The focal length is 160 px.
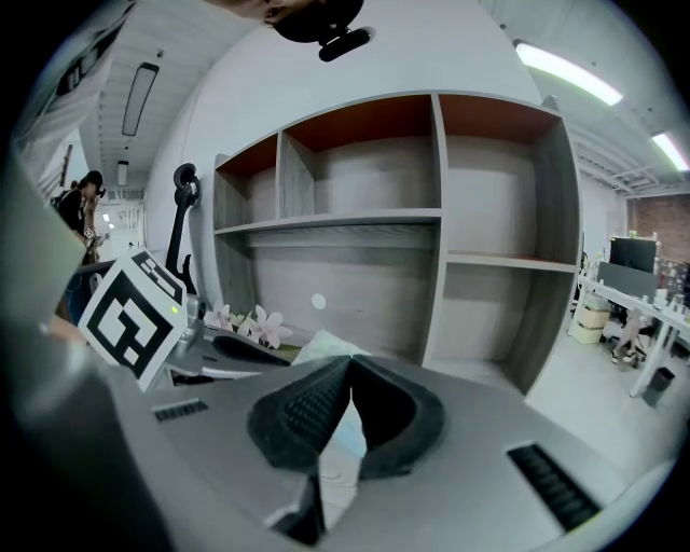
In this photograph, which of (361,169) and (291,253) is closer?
(361,169)

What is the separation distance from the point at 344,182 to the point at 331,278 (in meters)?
0.253

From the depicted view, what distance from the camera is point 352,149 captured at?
350 millimetres

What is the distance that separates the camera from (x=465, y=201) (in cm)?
28.6

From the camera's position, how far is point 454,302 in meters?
0.336

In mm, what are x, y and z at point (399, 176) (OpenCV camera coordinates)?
(115, -223, 327)

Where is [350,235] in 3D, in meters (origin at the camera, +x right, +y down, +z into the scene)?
(0.006, -0.094, 0.381)

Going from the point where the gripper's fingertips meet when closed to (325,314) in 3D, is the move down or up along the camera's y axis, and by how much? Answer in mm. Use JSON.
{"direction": "down", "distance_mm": 65}

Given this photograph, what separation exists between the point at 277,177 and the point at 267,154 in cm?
16.5

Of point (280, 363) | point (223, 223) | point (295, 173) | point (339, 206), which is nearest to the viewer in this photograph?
point (280, 363)

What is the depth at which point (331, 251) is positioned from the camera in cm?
42.2

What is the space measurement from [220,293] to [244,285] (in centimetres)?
9.5

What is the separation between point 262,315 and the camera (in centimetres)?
24.2

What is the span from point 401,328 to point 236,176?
71.2cm

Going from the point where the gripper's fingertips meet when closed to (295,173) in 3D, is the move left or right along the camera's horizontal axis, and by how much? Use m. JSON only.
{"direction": "left", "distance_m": 0.115}

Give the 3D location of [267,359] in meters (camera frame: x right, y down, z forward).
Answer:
(-0.092, 0.097, 0.164)

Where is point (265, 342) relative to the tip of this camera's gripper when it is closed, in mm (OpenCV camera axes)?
(-124, 54, 126)

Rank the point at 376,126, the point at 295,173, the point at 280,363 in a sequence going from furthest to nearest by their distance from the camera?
the point at 295,173
the point at 376,126
the point at 280,363

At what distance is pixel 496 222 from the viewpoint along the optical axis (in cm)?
26.8

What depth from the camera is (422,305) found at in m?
0.366

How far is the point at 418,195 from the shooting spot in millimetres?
321

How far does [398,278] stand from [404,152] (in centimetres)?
29.5

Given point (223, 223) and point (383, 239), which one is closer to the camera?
point (383, 239)

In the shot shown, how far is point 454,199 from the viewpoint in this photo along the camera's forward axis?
0.294m

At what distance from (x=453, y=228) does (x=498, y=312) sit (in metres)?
0.226

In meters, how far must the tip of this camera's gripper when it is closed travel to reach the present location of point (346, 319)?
0.355
